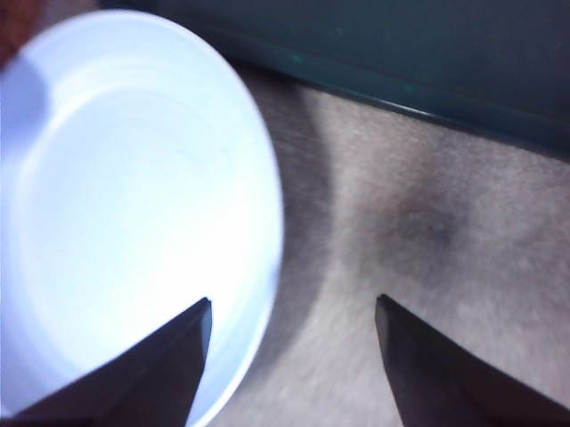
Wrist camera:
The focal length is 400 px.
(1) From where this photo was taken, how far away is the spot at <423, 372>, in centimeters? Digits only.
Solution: 8.5
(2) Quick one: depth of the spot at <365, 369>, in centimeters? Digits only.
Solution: 15.5
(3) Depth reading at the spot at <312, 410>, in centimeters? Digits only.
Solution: 16.1
